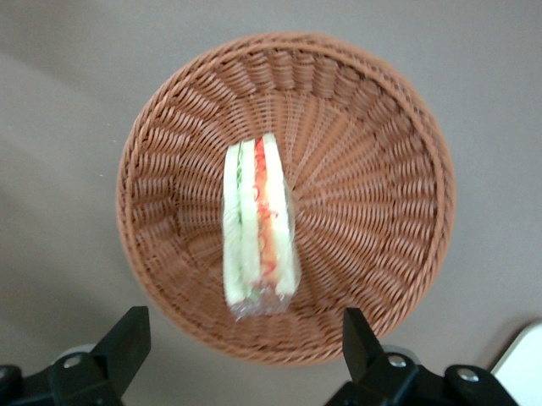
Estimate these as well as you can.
Q1. The basket: how wide?
(A) 29 cm
(B) 50 cm
A1. A

Q2. Which is nearest the camera out of the sandwich and the basket?
(A) the basket
(B) the sandwich
A2. B

Q3. Estimate, in the real 3D scene, the distance from the basket at pixel (x=381, y=168) to the sandwich at pixel (x=258, y=228).
(A) 9 cm
(B) 15 cm
(C) 25 cm
A3. B

